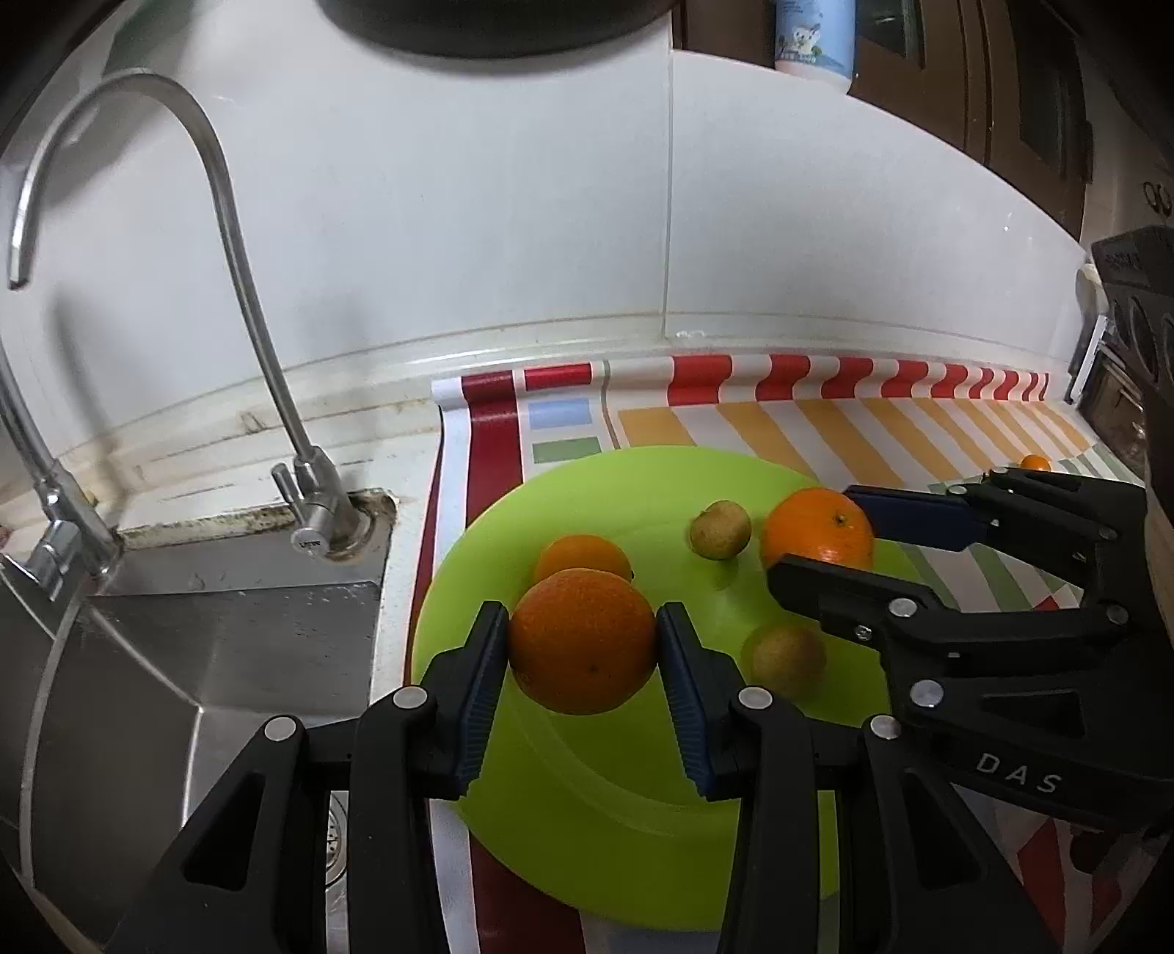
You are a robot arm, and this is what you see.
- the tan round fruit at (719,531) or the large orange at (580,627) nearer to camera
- The large orange
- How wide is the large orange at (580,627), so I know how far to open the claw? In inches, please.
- 1.4 inches
